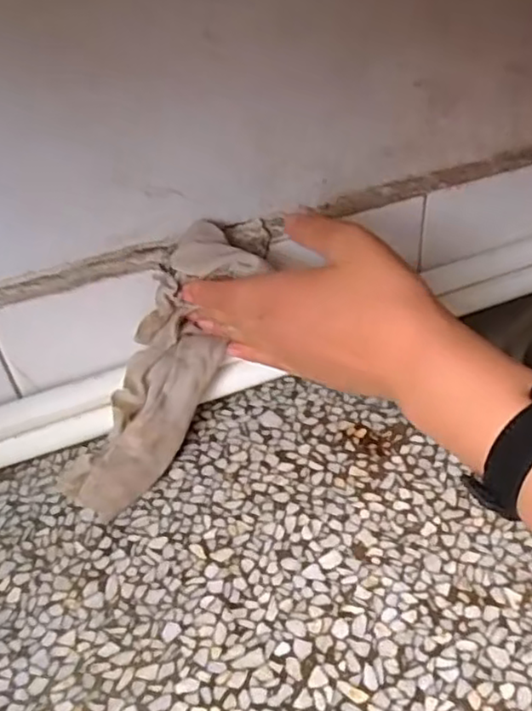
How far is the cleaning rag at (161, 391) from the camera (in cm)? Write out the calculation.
Opposite edges: (227, 238), (94, 517)
Actual size ≈ 19.6 cm
Size in pixels = √((227 − 94)² + (517 − 238)²) = 309 px
Focal length ≈ 660 px
Depth = focal length × actual size / size in pixels = 660 × 19.6 / 309 = 41.9 cm
